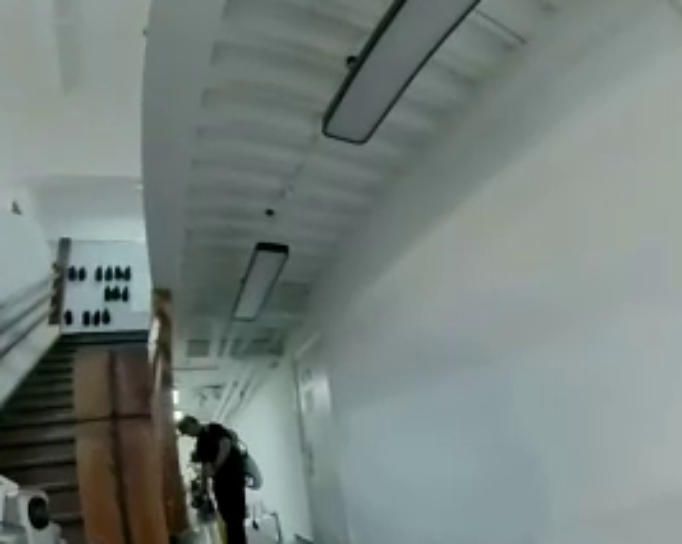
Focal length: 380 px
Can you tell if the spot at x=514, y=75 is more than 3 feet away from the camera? yes
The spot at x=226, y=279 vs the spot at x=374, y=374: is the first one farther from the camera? yes
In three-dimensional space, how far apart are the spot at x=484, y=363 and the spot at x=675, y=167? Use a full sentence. Measured in 3D, the distance from the spot at x=484, y=363 to the spot at x=675, y=167 is 3.2 feet.
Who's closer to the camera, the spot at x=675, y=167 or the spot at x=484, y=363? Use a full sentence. Between the spot at x=675, y=167 and the spot at x=484, y=363, the one more in the foreground is the spot at x=675, y=167.
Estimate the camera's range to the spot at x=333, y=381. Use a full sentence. The distance from the camera to the spot at x=333, y=381 comes out to 9.4 feet.
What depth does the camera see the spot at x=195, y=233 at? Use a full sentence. The distance from the camera to the spot at x=195, y=233 comes out to 8.6 feet.
